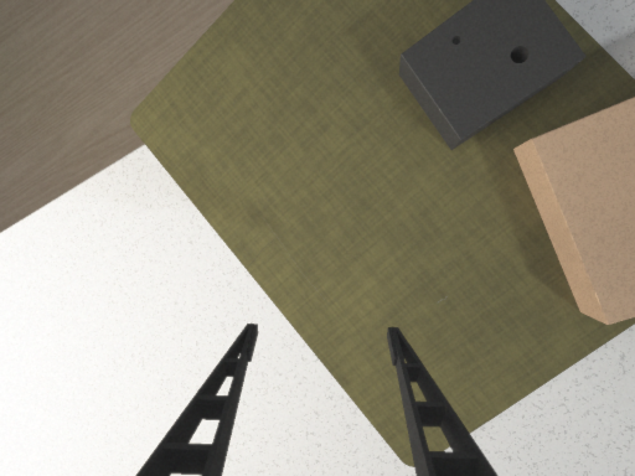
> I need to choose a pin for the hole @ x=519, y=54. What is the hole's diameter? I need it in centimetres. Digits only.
0.9
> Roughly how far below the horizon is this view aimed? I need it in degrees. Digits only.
78
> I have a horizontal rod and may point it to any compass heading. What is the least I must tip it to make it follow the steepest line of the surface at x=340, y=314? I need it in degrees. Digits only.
0
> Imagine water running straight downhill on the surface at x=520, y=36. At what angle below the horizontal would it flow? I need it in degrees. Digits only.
0
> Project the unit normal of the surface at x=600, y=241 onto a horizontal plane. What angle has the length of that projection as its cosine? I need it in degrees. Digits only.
90
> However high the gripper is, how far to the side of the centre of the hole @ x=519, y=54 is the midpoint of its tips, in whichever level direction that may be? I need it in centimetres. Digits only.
17.2
